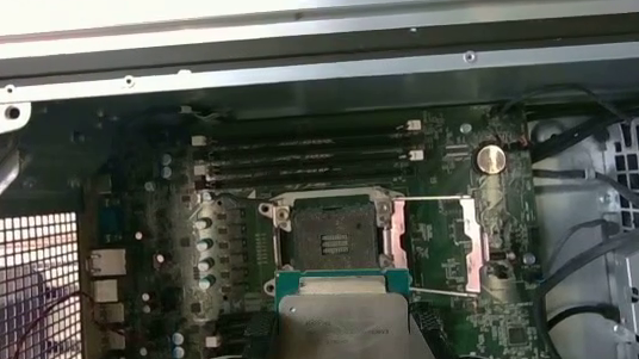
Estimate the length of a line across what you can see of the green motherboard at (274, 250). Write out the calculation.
Actual span ~ 28.3 cm
Opposite edges: (125, 254), (537, 243)
Span in pixels = sqrt((537 - 125)**2 + (254 - 243)**2) = 412 px
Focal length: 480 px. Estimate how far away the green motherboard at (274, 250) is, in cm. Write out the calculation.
Depth = focal length * actual span / span in pixels = 480 * 28.3 / 412 = 33.0 cm
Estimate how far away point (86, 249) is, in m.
0.306
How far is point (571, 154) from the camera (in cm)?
35.1
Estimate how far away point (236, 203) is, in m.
0.335
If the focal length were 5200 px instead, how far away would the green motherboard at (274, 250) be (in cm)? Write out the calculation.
Depth = focal length * actual span / span in pixels = 5200 * 28.3 / 412 = 357.2 cm
